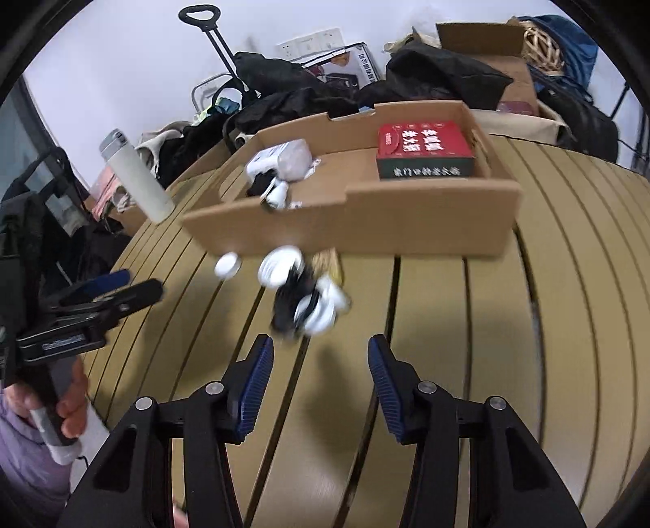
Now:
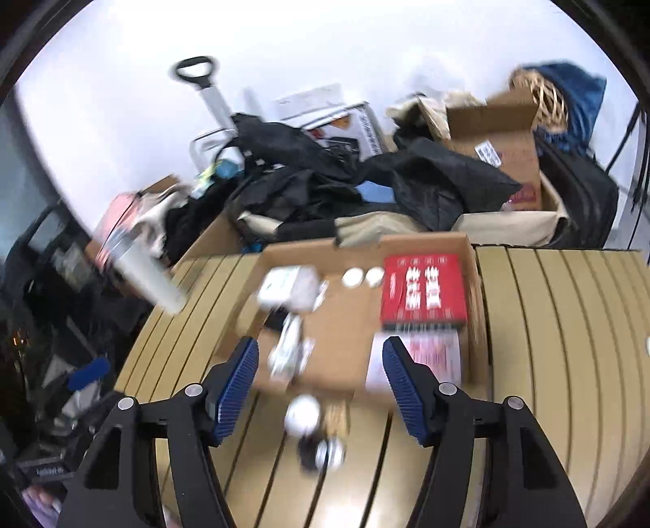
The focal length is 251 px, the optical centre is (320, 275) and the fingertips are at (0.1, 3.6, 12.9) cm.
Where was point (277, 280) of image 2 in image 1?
[266, 152]
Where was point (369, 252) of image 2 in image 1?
[363, 122]
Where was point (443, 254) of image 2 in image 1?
[440, 121]
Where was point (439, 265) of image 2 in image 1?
[436, 127]
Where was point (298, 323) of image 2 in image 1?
[286, 186]
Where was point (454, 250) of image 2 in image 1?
[451, 116]
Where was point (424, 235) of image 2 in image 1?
[419, 102]
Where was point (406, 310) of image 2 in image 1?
[404, 151]
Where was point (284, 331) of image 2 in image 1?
[269, 188]
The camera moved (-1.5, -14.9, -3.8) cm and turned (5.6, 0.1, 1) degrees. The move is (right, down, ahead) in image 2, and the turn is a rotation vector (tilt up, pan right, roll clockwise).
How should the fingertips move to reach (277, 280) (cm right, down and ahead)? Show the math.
Match in image 1: (266, 152)
Lens distortion: too large to triangulate
Estimated depth ≈ 37.7 cm
Right of the camera ≈ -6.5 cm
Down from the camera ≈ 0.6 cm
Offset = (right, down, depth) − fingertips = (-6.5, 0.6, 37.7) − (0.1, 3.6, 12.9) = (-6.6, -3.0, 24.8) cm
Between the fingers? no
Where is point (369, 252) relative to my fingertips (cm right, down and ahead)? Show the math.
Match in image 1: (363, 122)
Lens distortion: too large to triangulate
Estimated depth ≈ 34.9 cm
Right of the camera ≈ 7.0 cm
Down from the camera ≈ -3.4 cm
Offset = (right, down, depth) − fingertips = (7.0, -3.4, 34.9) − (0.1, 3.6, 12.9) = (6.9, -7.0, 22.0) cm
Between the fingers? no
